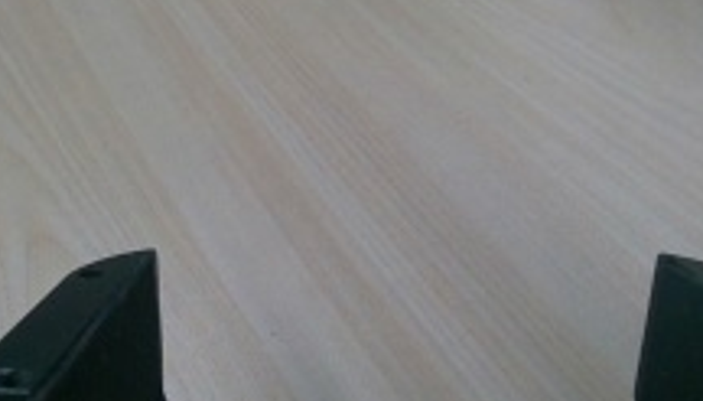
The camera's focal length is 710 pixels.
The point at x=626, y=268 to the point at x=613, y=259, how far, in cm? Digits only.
0.4
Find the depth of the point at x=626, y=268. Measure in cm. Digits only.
16.1
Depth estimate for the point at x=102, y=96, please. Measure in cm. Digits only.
21.8
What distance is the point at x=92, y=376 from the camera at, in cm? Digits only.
7.4
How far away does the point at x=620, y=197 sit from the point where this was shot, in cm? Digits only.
17.1
